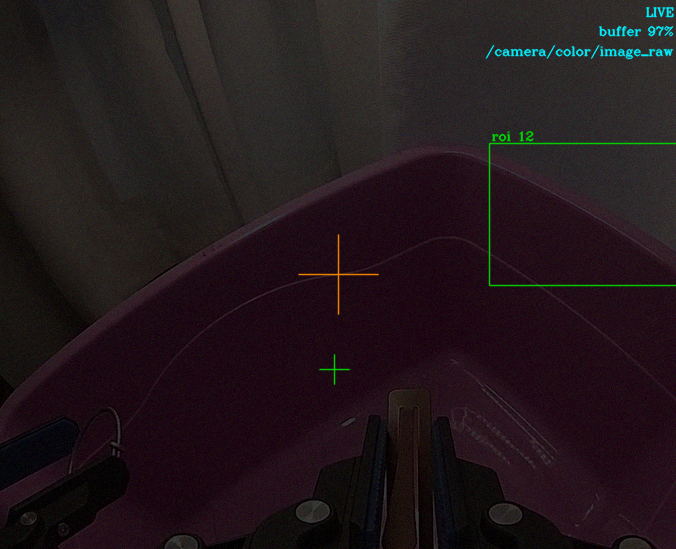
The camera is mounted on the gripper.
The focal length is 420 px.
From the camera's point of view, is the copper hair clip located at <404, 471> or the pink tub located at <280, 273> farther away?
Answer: the pink tub
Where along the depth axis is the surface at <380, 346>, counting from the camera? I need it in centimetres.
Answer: 31.5 cm
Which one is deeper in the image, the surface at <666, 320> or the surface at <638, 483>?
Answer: the surface at <638, 483>
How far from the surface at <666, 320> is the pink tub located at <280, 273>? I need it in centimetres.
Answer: 20.9 cm
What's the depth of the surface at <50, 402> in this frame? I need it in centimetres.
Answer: 19.2 cm
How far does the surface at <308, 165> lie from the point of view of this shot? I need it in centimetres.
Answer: 50.4 cm
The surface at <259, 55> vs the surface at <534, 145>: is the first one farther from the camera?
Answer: yes
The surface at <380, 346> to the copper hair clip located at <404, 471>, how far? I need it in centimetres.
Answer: 21.3 cm
